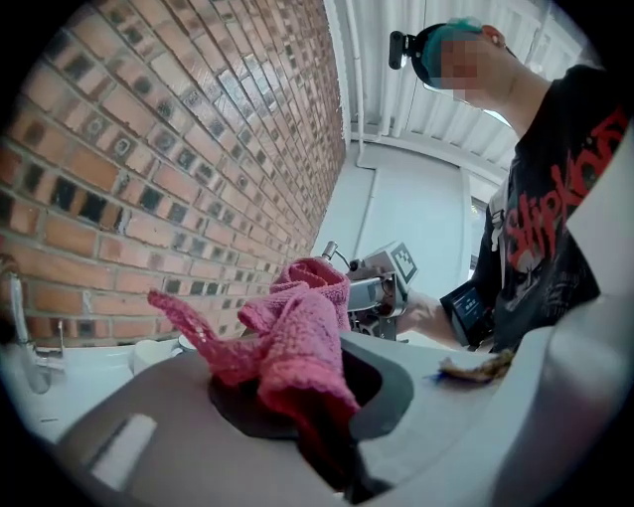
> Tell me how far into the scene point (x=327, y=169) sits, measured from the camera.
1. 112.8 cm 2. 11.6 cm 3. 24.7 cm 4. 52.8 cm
1
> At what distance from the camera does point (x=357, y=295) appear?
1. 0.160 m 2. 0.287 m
1
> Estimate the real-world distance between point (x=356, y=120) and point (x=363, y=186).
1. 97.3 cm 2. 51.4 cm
1
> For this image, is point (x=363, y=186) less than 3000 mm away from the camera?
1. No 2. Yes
2
